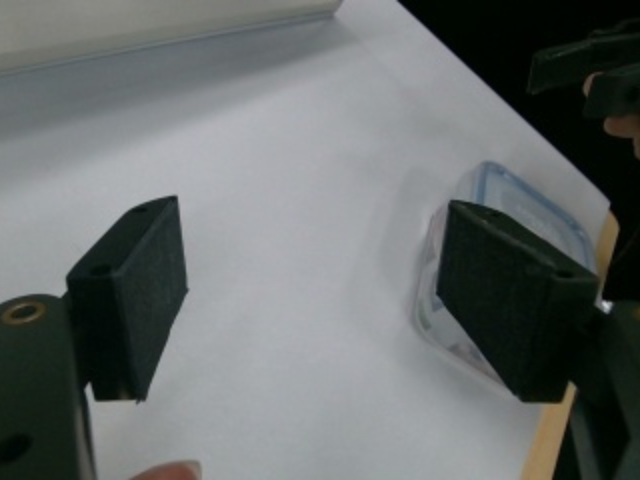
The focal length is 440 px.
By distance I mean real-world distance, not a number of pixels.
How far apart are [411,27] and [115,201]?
1.410 feet

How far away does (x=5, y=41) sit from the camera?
0.643ft

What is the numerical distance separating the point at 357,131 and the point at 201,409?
227 millimetres

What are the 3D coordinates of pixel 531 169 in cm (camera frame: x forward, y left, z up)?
(44.1, -20.5, 7.0)

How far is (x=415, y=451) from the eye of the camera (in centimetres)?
20.4

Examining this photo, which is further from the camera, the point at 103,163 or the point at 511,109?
the point at 511,109

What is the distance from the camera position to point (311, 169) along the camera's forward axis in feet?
0.904

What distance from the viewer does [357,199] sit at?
282 mm

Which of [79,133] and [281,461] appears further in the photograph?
[79,133]

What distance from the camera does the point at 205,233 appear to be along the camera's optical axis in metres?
0.211

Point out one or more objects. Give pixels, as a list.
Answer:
- box [501,201]

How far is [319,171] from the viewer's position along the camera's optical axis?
0.278 meters

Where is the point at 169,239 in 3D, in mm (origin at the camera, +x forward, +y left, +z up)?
(94, 34, 0)

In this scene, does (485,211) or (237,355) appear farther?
(237,355)

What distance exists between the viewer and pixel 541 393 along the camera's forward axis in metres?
0.084

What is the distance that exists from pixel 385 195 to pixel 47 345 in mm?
256

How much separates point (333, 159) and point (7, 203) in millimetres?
189

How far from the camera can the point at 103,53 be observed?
0.236 metres
